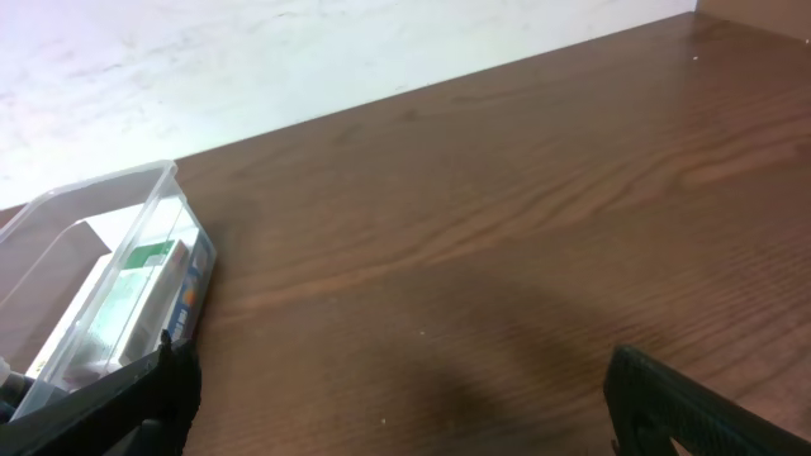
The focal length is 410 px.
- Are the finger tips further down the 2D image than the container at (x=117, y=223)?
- yes
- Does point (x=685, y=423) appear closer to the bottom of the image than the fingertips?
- yes
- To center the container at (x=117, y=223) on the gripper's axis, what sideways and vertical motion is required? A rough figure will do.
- left by 26cm, down by 8cm
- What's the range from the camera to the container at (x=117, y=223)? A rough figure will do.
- 38cm
